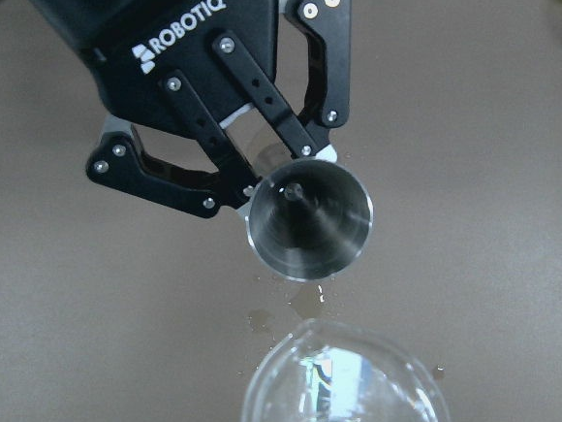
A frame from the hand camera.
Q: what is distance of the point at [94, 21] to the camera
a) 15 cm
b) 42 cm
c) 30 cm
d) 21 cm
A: a
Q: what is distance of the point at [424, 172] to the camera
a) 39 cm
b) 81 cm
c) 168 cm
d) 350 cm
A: a
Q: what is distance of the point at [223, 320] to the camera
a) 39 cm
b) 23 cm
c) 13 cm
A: a
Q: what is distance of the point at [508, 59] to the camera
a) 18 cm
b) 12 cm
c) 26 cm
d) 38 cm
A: d
